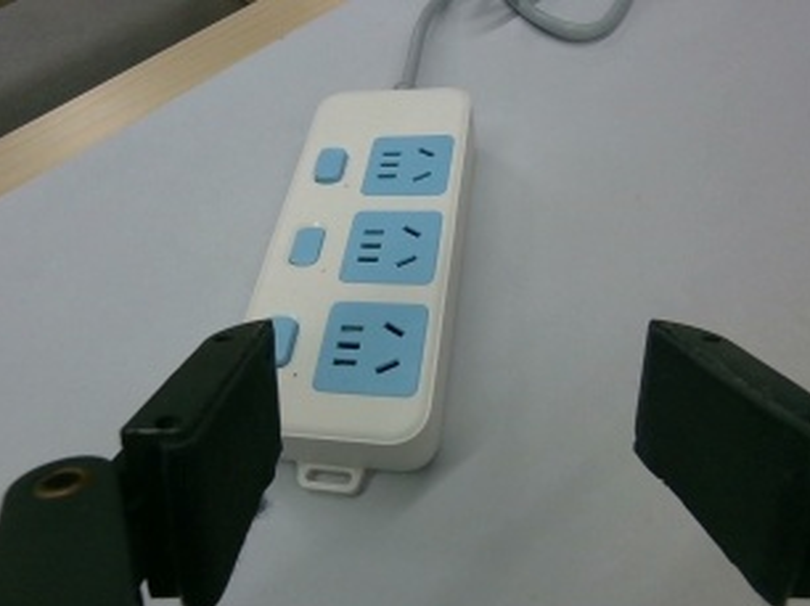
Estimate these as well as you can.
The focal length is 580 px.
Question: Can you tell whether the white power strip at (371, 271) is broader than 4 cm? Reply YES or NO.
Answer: YES

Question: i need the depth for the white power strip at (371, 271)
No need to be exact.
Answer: About 21 cm

